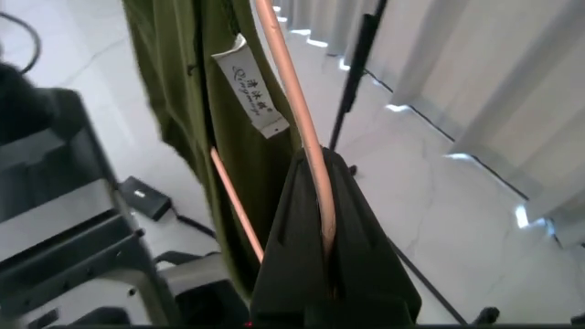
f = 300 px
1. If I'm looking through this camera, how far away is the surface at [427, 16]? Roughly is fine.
The camera is 50 inches from the surface at [427, 16].
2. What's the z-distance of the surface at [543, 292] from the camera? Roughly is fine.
Roughly 42 inches from the viewpoint.
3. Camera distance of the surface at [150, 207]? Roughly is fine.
About 43 inches from the camera.
